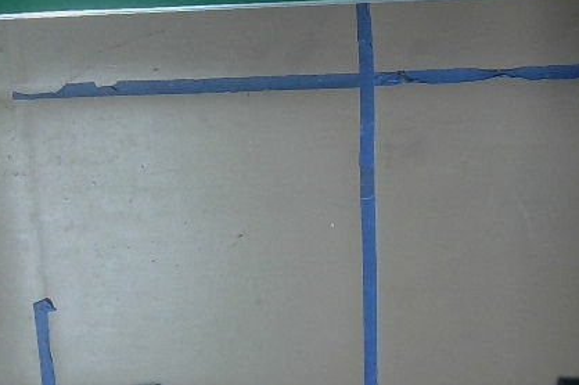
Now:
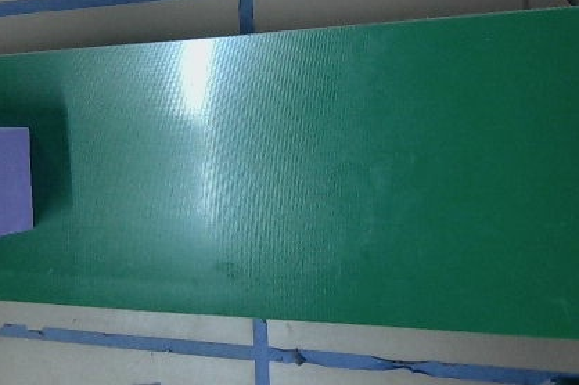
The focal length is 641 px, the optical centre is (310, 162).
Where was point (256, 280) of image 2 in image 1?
out of view
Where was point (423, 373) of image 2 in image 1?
[520, 77]
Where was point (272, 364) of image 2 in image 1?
[377, 88]
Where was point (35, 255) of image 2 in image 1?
out of view
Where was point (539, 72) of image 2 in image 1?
out of view
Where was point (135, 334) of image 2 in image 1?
[229, 75]
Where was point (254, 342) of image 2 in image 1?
[359, 68]
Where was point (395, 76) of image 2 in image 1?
out of view
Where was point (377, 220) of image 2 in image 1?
out of view
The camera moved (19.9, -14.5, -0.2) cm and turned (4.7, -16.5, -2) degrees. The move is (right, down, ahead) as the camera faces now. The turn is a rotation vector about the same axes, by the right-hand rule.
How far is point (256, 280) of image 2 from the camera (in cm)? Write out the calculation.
Match in image 1: out of view, so can't triangulate
Estimated depth ≈ 34.0 cm
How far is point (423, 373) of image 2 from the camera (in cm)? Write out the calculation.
Match in image 1: (520, 77)
Lens distortion: small
Corrected for the turn = (520, 77) rotated by (-4.7, 16.5, 2) degrees = (753, 133)
Shift in x = 753 - 423 = 330 px
Pixels from centre = 753 - 310 = 443 px
Depth = (focal length × move right - pixels from centre × move ahead) / shift = (641 × 19.9 - 443 × (-0.2)) / 330 = (12755.9 - (-88.6)) / 330 = 12844.5 / 330 = 38.9 cm
